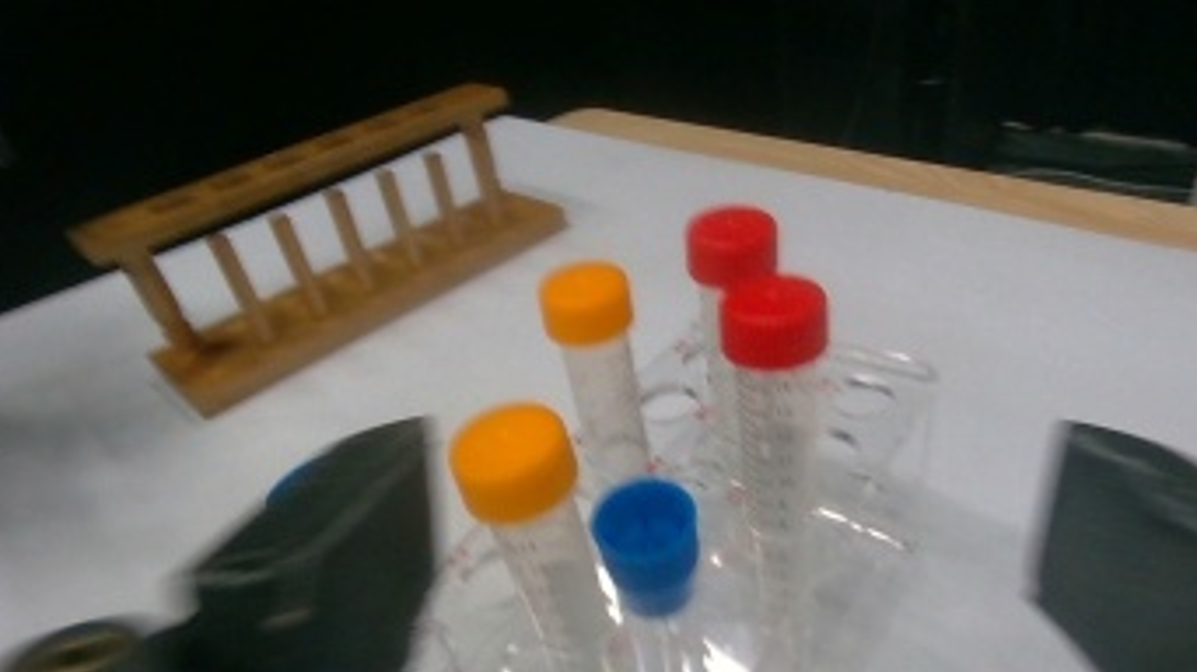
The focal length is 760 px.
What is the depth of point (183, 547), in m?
0.298
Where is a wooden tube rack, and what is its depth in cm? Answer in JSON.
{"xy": [222, 358], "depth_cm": 38.5}
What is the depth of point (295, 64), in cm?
101.9
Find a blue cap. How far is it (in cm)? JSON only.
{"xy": [642, 523], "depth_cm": 11.6}
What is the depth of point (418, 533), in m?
0.084
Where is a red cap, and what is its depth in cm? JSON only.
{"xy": [771, 313], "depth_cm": 14.0}
